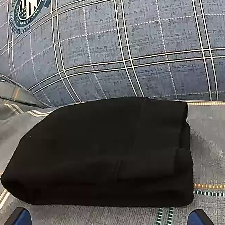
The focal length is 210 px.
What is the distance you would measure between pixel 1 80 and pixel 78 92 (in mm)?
220

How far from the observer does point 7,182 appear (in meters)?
0.20

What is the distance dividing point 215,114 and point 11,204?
0.33 metres

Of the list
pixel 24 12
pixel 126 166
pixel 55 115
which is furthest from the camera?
pixel 24 12

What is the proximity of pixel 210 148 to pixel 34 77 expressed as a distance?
0.43 m

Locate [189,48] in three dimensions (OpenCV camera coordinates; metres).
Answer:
(0.142, -0.125, 0.368)

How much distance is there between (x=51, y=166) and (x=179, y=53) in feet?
1.01

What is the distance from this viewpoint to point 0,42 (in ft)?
1.70

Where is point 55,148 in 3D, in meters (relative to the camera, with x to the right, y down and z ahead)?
(-0.061, 0.037, 0.218)

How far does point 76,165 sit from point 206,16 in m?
0.35

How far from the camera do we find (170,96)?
421mm

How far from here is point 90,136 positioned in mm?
223

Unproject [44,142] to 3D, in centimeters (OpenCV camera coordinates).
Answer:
(-7.7, 3.2, 23.1)

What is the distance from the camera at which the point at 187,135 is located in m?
0.22

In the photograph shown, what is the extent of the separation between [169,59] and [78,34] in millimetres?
197

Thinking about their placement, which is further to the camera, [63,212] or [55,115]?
[55,115]

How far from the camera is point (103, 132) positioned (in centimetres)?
22.4

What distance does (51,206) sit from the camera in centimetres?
21.9

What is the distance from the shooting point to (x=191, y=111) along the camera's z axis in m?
0.34

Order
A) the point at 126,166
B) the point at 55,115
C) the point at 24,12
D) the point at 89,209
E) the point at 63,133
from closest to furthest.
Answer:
1. the point at 126,166
2. the point at 89,209
3. the point at 63,133
4. the point at 55,115
5. the point at 24,12

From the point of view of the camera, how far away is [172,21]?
36.8cm

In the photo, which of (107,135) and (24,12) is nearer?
(107,135)

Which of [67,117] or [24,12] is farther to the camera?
[24,12]
